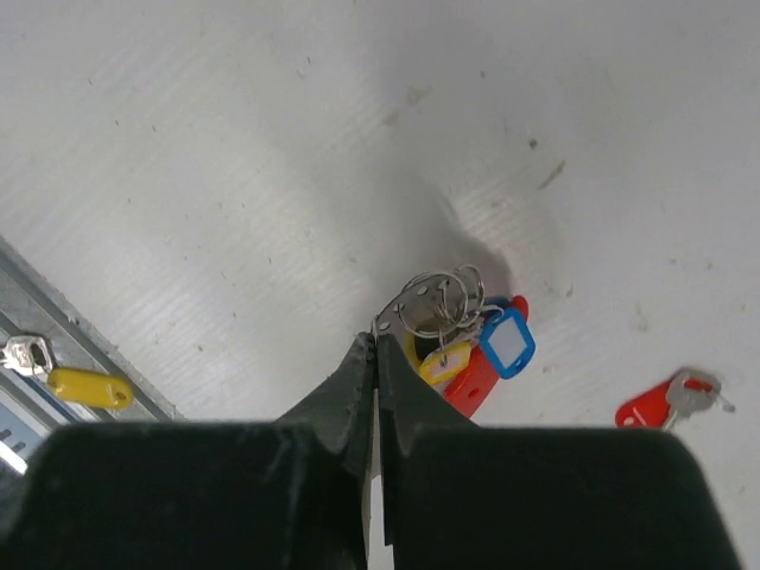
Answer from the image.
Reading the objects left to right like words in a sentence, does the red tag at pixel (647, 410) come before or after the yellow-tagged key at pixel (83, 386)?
After

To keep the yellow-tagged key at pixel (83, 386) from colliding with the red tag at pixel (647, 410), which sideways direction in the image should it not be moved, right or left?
Right

